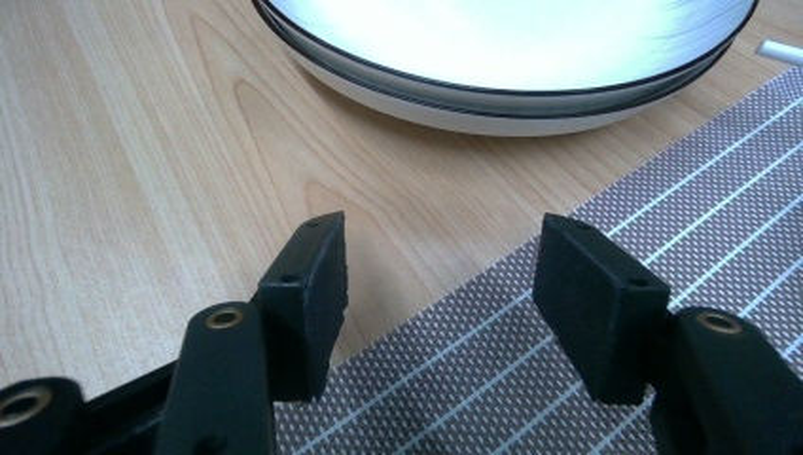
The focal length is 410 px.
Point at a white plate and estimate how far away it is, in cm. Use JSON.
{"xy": [512, 57], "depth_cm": 15.7}
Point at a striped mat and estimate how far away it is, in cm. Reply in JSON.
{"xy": [502, 345], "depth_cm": 10.9}
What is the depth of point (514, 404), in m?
0.101
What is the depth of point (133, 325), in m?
0.111
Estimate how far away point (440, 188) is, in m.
0.135
